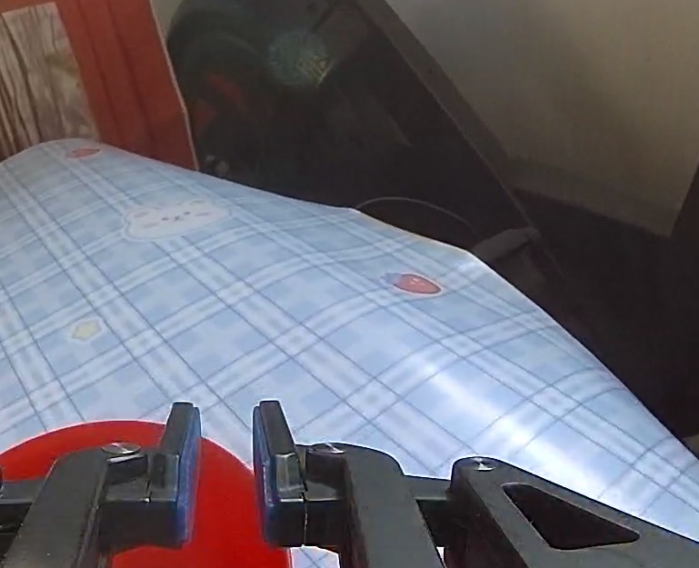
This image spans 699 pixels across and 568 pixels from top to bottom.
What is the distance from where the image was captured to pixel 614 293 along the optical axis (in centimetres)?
54.4

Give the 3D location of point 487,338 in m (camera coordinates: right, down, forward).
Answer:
(0.063, 0.025, 0.306)

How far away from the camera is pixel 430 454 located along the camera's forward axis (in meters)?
0.243

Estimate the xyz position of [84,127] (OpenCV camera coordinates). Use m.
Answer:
(-0.281, -0.169, 0.677)

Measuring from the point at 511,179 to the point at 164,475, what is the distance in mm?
544

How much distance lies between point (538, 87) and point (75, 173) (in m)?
0.617

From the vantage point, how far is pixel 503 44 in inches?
33.79

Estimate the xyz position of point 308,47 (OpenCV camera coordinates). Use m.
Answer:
(-0.037, -0.243, 0.674)

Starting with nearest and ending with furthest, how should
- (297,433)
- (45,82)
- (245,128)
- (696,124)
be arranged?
1. (297,433)
2. (45,82)
3. (696,124)
4. (245,128)

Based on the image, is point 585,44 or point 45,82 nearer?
point 45,82

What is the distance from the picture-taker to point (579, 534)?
79 mm

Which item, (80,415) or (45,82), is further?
(45,82)

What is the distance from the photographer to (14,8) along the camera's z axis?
0.579 meters

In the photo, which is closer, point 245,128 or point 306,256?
point 306,256

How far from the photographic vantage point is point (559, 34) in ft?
2.604

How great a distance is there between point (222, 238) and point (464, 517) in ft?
1.043

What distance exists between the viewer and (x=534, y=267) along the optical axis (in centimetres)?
45.0

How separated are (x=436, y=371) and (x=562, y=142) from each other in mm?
678

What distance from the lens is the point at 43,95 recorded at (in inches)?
25.01

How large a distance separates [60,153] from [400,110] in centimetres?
32.2

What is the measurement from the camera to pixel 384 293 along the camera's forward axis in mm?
336

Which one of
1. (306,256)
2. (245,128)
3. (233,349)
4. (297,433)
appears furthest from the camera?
(245,128)

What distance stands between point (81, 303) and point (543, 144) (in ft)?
2.341
